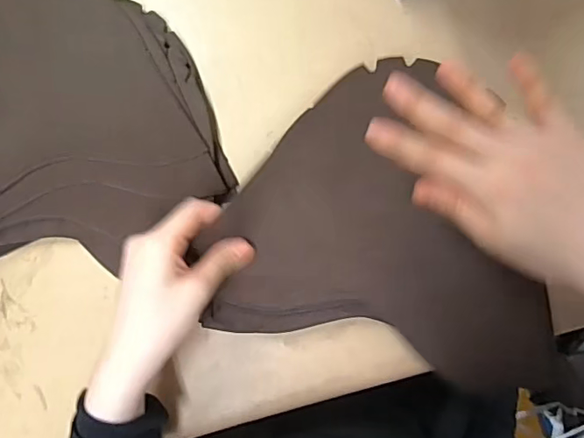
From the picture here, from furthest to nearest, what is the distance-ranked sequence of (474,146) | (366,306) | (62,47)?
(62,47) → (366,306) → (474,146)

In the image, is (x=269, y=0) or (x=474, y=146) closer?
(x=474, y=146)

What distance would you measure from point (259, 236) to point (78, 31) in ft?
0.787

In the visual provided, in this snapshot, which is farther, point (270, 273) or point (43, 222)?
point (43, 222)

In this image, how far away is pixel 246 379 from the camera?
16.09 inches

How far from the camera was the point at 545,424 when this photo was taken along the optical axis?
0.928 m

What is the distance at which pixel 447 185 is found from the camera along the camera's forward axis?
314 millimetres

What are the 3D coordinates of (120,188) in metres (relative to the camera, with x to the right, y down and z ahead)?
(-0.141, -0.025, 0.413)

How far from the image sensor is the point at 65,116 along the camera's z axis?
1.384ft

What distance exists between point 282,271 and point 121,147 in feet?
0.557

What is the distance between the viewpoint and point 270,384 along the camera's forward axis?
404mm

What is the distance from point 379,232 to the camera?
0.379 metres

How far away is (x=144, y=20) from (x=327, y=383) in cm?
34.0

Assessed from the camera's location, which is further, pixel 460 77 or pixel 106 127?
pixel 106 127

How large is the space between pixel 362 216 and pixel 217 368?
17.1 centimetres

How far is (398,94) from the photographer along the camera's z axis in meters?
0.317

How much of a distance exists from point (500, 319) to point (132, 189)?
29.5 cm

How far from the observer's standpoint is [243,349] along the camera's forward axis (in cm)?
41.2

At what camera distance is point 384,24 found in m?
0.432

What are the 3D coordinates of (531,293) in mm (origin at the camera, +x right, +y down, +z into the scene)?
(160, 50, 345)

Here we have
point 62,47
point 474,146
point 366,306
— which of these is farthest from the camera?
point 62,47

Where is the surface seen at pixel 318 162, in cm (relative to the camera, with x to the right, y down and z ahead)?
(1.9, -4.2, 37.8)

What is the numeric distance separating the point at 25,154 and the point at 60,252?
8.8 centimetres
